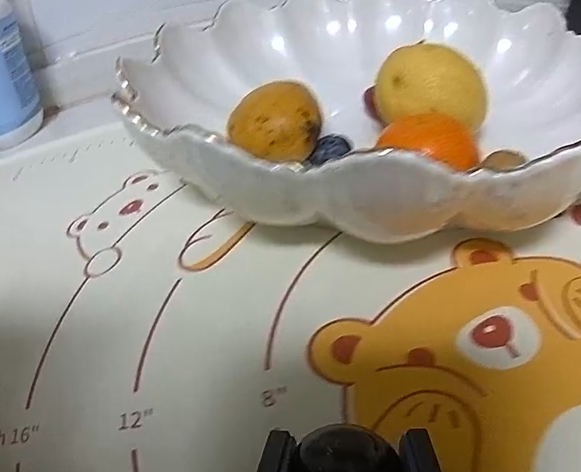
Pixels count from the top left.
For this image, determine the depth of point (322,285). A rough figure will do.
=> 8in
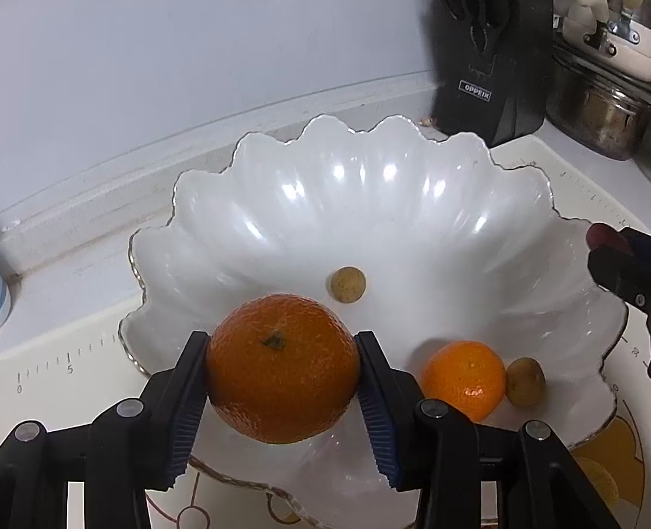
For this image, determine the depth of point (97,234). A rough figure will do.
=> 11in
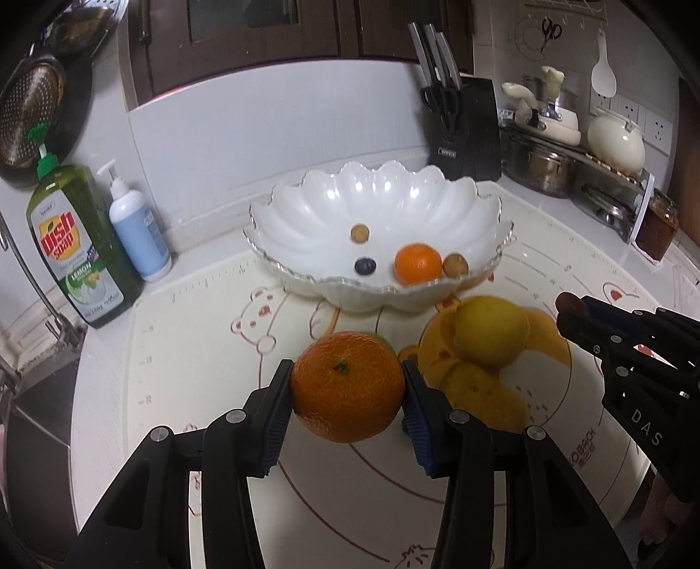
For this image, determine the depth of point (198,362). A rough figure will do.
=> 9in
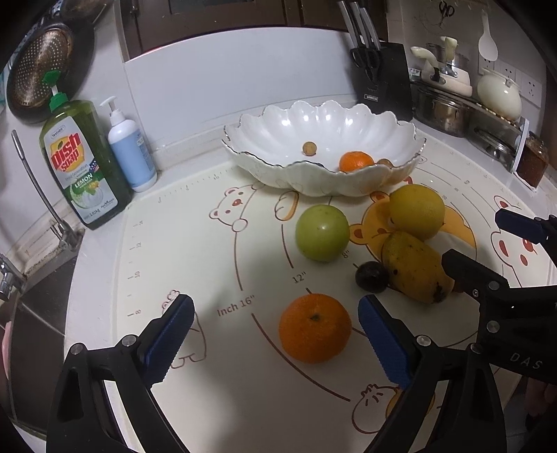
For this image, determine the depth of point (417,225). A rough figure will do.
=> 7in
